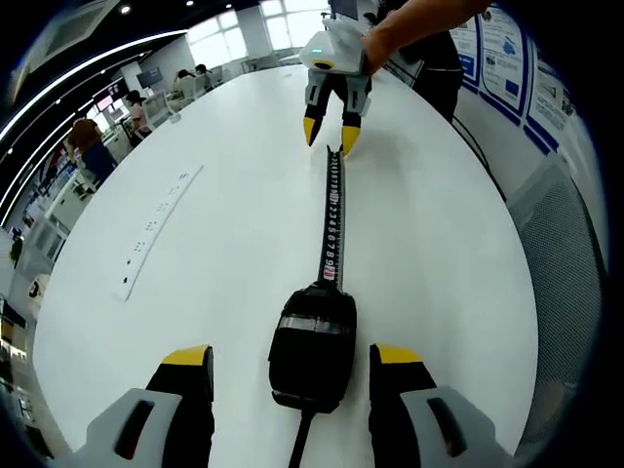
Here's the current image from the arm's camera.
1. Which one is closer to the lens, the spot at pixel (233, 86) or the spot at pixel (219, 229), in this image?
The spot at pixel (219, 229) is nearer the lens.
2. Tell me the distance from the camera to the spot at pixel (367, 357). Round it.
About 15 centimetres.
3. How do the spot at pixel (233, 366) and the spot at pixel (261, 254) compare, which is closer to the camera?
It looks like the spot at pixel (233, 366) is nearer.
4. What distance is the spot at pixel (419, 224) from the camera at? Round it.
22 centimetres from the camera.
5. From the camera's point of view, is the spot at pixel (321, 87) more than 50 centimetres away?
no
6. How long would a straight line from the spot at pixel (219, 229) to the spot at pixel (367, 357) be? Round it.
About 22 centimetres.
